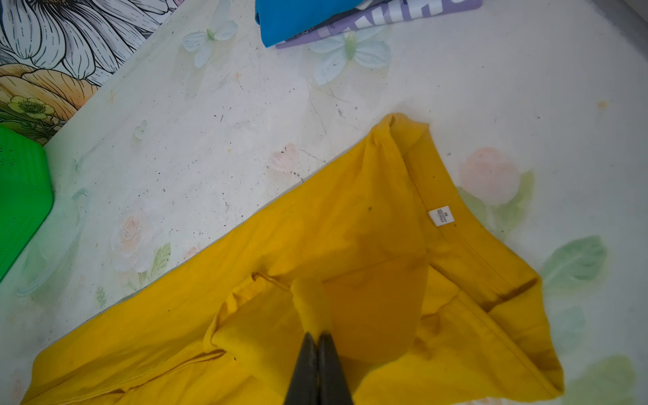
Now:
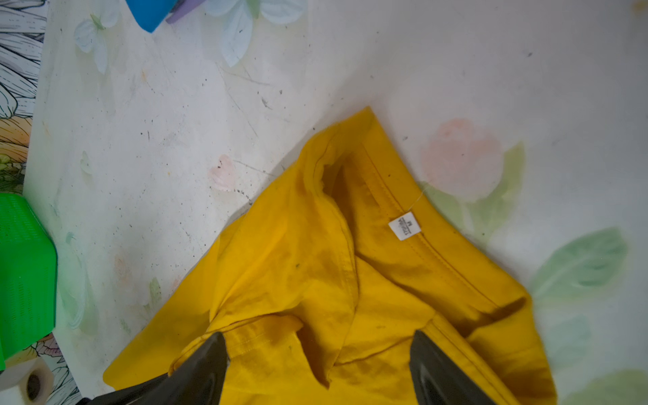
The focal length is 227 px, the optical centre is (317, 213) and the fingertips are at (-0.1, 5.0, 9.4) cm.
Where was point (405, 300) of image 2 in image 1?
[434, 278]
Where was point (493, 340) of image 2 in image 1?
[509, 318]
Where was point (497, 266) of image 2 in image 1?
[514, 253]
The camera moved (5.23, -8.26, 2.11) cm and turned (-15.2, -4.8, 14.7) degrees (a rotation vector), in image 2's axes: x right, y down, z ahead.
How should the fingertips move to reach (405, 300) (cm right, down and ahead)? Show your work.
Same point in image 1: (434, 278)
Lens distortion: small
With the camera's turn undone = (434, 278) rotated by (15.2, 4.8, -14.7) degrees = (462, 184)
Parallax in y = 184 - 300 = -116 px
Pixels from centre = 184 - 213 = -29 px
Depth = (focal length · move down - pixels from centre · move ahead) / parallax = (227 · (-8.26) - (-29) · 2.11) / (-116) = (-1875.02 - (-61.19)) / (-116) = -1813.83 / (-116) = 15.6 cm
Right of the camera ≈ 6.1 cm
Down from the camera ≈ 5.6 cm
Offset = (right, down, depth) - fingertips = (6.1, 5.6, 15.6) - (-0.1, 5.0, 9.4) = (6.2, 0.6, 6.2) cm
Would closing now pinch that exact spot? no
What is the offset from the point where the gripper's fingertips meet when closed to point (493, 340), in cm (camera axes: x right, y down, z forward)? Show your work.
Same point in image 1: (509, 318)
Lens distortion: small
With the camera's turn undone = (509, 318) rotated by (15.2, 4.8, -14.7) degrees = (545, 204)
Parallax in y = 204 - 340 = -136 px
Pixels from centre = 204 - 213 = -9 px
Depth = (focal length · move down - pixels from centre · move ahead) / parallax = (227 · (-8.26) - (-9) · 2.11) / (-136) = (-1875.02 - (-18.99)) / (-136) = -1856.03 / (-136) = 13.6 cm
Right of the camera ≈ 10.6 cm
Down from the camera ≈ 7.0 cm
Offset = (right, down, depth) - fingertips = (10.6, 7.0, 13.6) - (-0.1, 5.0, 9.4) = (10.7, 2.0, 4.2) cm
Would closing now pinch that exact spot? no
